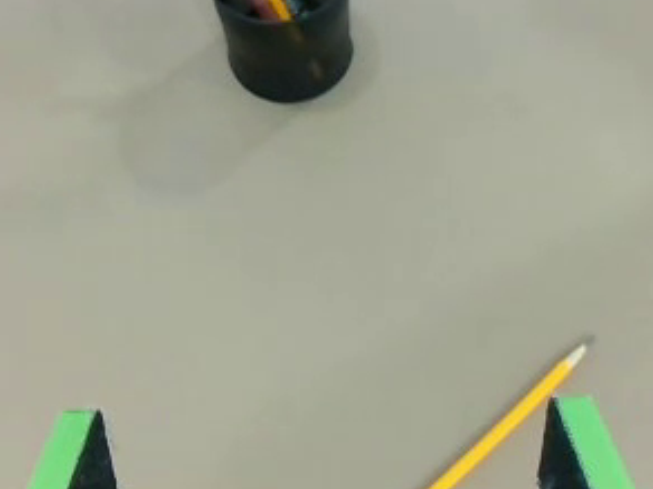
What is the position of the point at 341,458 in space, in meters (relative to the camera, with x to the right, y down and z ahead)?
(0.008, 0.121, 0.448)

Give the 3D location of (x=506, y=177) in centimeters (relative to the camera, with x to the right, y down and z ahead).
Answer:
(11.1, -4.1, 49.2)

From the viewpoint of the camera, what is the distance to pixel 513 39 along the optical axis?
51.9 cm

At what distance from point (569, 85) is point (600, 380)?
191 mm

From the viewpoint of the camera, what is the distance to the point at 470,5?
527 mm

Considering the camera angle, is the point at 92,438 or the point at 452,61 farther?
the point at 452,61

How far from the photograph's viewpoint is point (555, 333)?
46.4 cm

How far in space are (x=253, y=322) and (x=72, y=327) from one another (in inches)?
4.38

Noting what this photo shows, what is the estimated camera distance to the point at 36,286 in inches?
19.02

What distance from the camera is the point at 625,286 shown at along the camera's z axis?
0.47 m

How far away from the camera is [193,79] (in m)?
0.52

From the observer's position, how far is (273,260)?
483 millimetres

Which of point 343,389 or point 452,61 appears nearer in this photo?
point 343,389

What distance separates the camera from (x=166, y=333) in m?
0.47

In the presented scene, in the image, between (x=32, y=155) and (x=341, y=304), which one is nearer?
(x=341, y=304)

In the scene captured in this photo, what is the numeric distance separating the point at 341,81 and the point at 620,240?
0.20 meters

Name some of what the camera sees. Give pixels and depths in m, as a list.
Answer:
- holder (291,56): 0.457 m
- yellow pencil (493,434): 0.442 m
